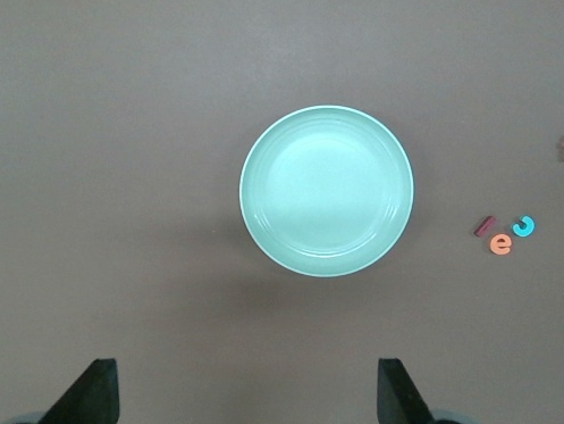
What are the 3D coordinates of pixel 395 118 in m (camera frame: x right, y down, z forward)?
(0.131, -0.108, 0.506)

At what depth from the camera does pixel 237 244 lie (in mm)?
538

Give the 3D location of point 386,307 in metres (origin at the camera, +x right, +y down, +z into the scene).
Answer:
(0.130, 0.119, 0.552)

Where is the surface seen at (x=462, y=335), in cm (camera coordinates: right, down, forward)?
(22.8, 15.6, 55.9)

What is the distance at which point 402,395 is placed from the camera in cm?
12.5

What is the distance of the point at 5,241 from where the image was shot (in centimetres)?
54.0

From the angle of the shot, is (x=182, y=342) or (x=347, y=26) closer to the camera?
(x=347, y=26)

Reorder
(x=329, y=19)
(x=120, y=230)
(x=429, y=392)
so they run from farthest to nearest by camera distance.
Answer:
(x=429, y=392) > (x=120, y=230) > (x=329, y=19)

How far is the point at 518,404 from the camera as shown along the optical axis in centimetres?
57.7

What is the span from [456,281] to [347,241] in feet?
0.48

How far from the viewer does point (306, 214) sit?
0.52 m

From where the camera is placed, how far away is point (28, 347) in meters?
0.57

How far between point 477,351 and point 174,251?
1.321 ft

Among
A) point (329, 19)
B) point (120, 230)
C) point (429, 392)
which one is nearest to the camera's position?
point (329, 19)

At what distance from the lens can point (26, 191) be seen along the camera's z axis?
528 mm

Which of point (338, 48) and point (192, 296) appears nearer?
point (338, 48)

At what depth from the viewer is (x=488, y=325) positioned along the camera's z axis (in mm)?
556

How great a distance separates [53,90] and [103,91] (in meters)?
0.06

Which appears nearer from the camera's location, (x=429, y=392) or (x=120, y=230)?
(x=120, y=230)

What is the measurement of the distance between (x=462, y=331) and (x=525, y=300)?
0.283 ft

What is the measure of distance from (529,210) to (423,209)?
12.6 centimetres

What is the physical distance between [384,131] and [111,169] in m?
0.32

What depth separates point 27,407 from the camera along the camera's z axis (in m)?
0.59
